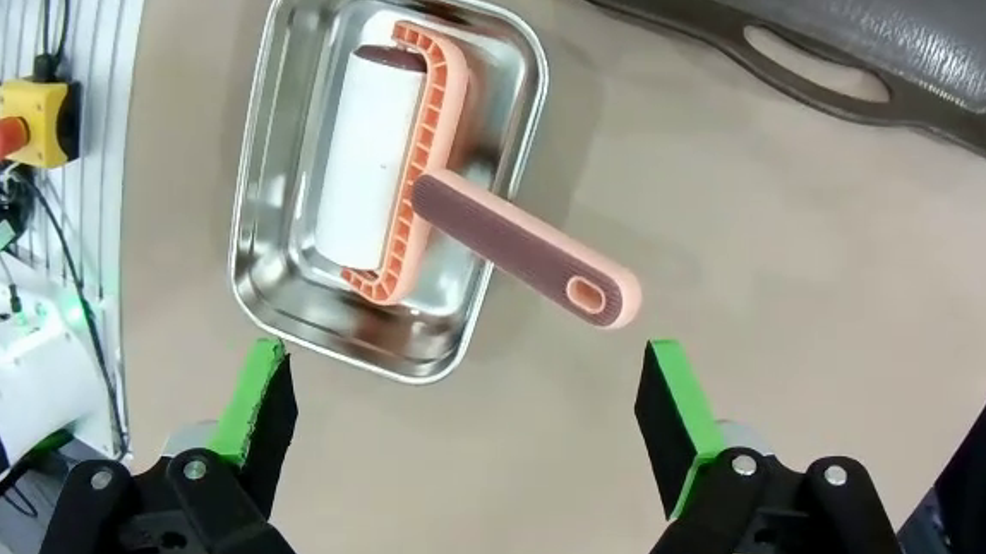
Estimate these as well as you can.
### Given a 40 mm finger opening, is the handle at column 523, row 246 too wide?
No

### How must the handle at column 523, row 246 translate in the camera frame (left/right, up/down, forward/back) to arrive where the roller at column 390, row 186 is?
Left: 58 mm, then up: 24 mm, then forward: 45 mm

